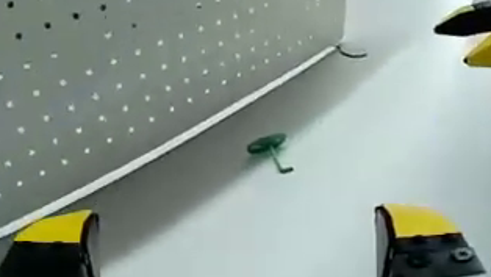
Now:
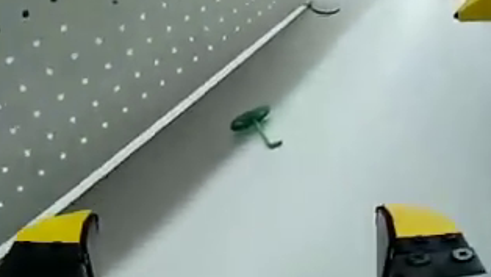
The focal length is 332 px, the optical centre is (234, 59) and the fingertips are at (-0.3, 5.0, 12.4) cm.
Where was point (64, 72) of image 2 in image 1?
[102, 75]
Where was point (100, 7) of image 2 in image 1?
[144, 21]
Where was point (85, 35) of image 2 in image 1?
[126, 44]
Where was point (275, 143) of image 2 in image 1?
[287, 168]
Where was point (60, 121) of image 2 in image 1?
[90, 118]
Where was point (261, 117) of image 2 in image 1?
[276, 144]
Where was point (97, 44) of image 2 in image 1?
[136, 54]
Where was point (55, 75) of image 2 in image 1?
[93, 76]
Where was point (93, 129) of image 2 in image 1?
[119, 131]
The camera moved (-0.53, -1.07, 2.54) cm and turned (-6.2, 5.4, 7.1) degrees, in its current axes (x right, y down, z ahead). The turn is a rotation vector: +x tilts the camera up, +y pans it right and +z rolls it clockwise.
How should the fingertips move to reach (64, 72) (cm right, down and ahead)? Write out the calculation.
Match in image 1: (102, 75)
Lens distortion: large, but it has little effect on this depth
With the camera's turn undone = (102, 75) rotated by (6.2, -5.4, -7.1) degrees = (66, 58)
Shift in y = 58 - 72 = -14 px
Pixels from centre = 58 - 59 = -1 px
Depth = (focal length * move down - pixels from centre * move ahead) / shift = (332 * (-1.07) - (-1) * 2.54) / (-14) = (-355.24 - (-2.54)) / (-14) = -352.7 / (-14) = 25.2 cm
Right of the camera ~ -14.3 cm
Down from the camera ~ 1.1 cm
From the fingertips = (right, down, depth) - fingertips = (-14.3, 1.1, 25.2) - (-0.3, 5.0, 12.4) = (-14.0, -3.9, 12.8) cm
If I closed now, would that point be between the fingertips? no
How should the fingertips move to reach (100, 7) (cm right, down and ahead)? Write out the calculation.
Match in image 1: (144, 21)
Lens distortion: too large to triangulate
Estimated depth ~ 26.0 cm
Right of the camera ~ -11.2 cm
Down from the camera ~ -4.4 cm
From the fingertips = (right, down, depth) - fingertips = (-11.2, -4.4, 26.0) - (-0.3, 5.0, 12.4) = (-10.9, -9.4, 13.6) cm
If I closed now, would that point be between the fingertips? no
